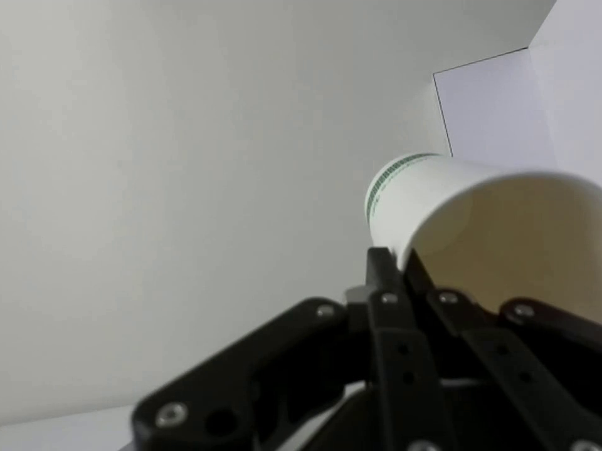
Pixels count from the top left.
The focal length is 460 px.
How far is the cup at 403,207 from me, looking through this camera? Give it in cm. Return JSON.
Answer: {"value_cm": 17.7}
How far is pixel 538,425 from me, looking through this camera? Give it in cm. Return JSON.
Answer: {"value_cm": 7.4}
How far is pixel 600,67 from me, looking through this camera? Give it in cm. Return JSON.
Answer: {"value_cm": 33.0}
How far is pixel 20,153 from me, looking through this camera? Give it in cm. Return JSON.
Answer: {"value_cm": 64.6}
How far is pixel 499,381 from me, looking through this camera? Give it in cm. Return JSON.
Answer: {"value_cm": 8.7}
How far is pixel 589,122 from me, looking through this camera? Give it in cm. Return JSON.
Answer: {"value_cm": 36.9}
